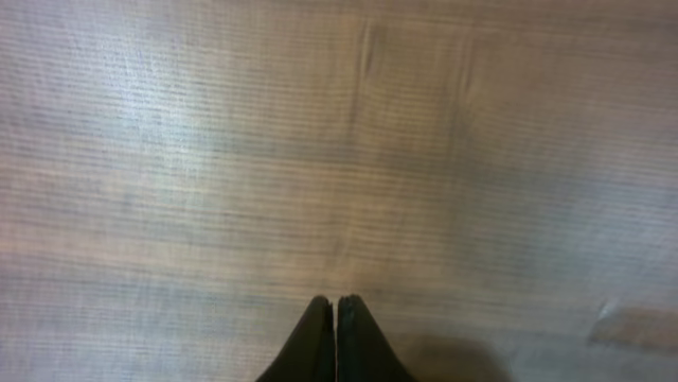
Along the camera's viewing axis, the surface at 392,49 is 4.7 inches out.
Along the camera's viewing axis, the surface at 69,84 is 4.6 inches out.
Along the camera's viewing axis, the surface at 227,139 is 4.7 inches out.
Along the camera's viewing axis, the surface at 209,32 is 4.6 inches out.
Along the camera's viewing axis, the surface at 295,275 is 4.9 inches out.
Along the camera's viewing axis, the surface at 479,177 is 4.9 inches out.
